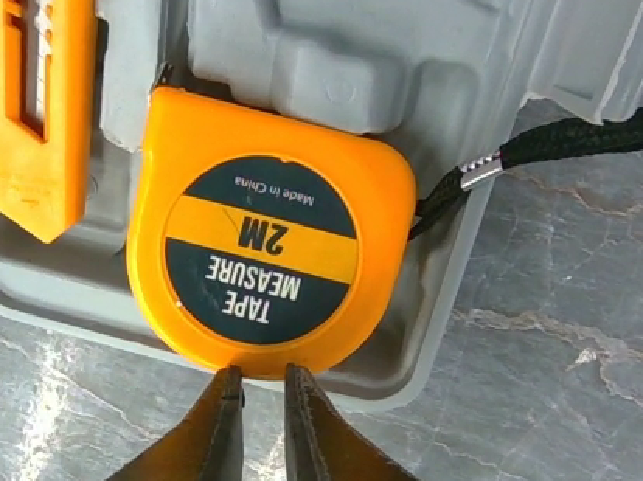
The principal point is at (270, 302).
1. Measured from the camera, what are the coordinates of the tape measure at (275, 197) along x forward, y left, z up? Please use millimeters.
(131, -1, 21)
